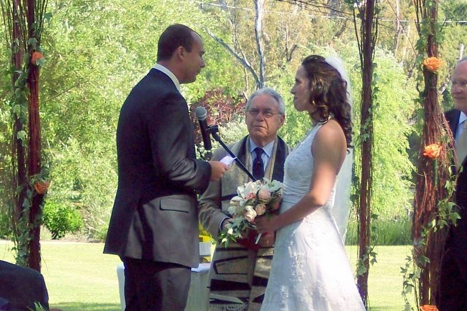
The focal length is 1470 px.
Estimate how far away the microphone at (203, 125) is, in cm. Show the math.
Edges: (199, 105), (207, 150)
True size across the line of sight ≈ 25.8 cm
Apparent size = √((207 - 199)² + (150 - 105)²) = 46 px
Distance from the camera = focal length · true size / apparent size = 1470 · 25.8 / 46 = 824.5 cm
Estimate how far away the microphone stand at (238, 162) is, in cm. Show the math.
Edges: (207, 126), (255, 180)
True size across the line of sight ≈ 40.6 cm
Apparent size = √((255 - 207)² + (180 - 126)²) = 72 px
Distance from the camera = focal length · true size / apparent size = 1470 · 40.6 / 72 = 828.9 cm
